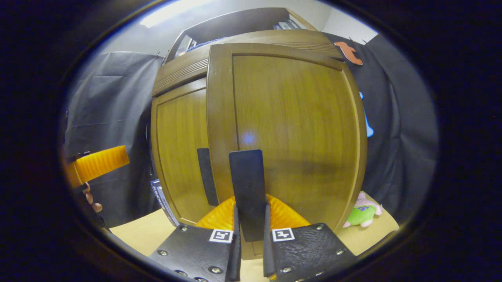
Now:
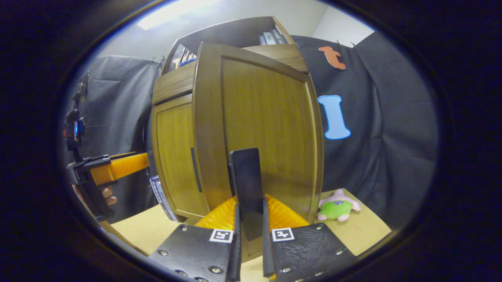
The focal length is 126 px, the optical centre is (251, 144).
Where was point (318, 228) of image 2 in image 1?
on the gripper
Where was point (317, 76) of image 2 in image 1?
hidden
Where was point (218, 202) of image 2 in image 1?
hidden
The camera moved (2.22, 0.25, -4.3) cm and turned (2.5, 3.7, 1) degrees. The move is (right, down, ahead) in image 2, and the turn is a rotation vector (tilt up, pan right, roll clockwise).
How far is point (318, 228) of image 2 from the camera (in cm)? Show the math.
Match in image 1: it moves with the camera, so can't triangulate
Estimated depth ≈ 6.3 cm
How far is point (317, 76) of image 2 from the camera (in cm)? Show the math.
Match in image 1: hidden, so can't triangulate
Estimated depth ≈ 59.1 cm
